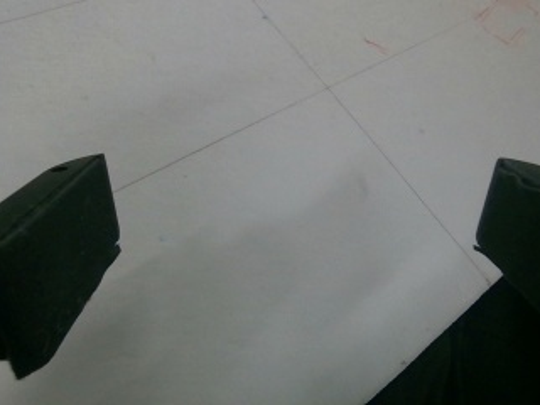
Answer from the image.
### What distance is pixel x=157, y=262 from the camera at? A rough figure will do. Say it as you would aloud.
thirteen centimetres

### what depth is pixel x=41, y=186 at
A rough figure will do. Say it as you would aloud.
seven centimetres

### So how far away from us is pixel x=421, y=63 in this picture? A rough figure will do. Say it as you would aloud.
nineteen centimetres

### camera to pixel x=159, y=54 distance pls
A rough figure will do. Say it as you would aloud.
sixteen centimetres

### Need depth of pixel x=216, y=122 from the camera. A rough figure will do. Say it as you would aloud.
fifteen centimetres

